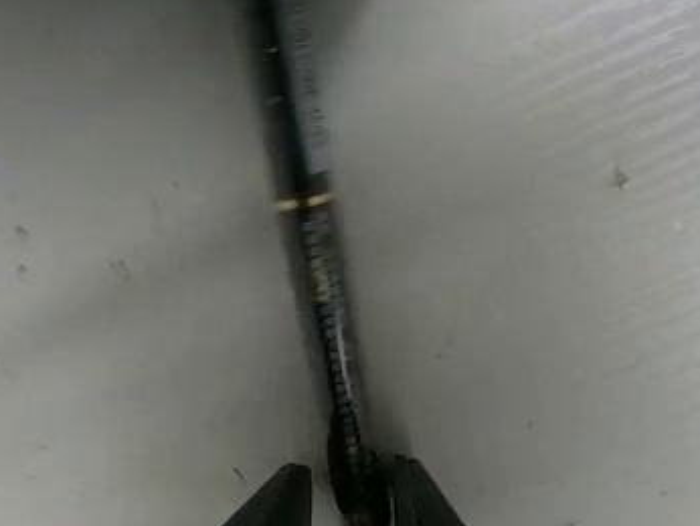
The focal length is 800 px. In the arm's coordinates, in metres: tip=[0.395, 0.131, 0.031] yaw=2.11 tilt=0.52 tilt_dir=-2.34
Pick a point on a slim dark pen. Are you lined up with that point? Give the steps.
Slim dark pen: at (280, 39)
Where the gripper would land: (352, 477)
Error right in the picture ≈ -0.009 m
Error up in the picture ≈ 0.075 m
Picture right, in the arm's axes = (cos(yaw), sin(yaw)) = (cos(2.11), sin(2.11)) = (-0.513, 0.858)
Picture up, in the arm's axes = (-sin(yaw), cos(yaw)) = (-0.858, -0.513)
Move = error right × picture right + error up × picture up = -0.009 × (-0.513, 0.858) + 0.075 × (-0.858, -0.513) = (-0.060, -0.046) m
Target = tip + move = (0.395, 0.131) + (-0.060, -0.046) = (0.335, 0.085) m
Distance to move = √((-0.060)² + (-0.046)²) = 0.076 m
Lined up (within 0.02 m)? 0.076 ≥ 0.02, so no
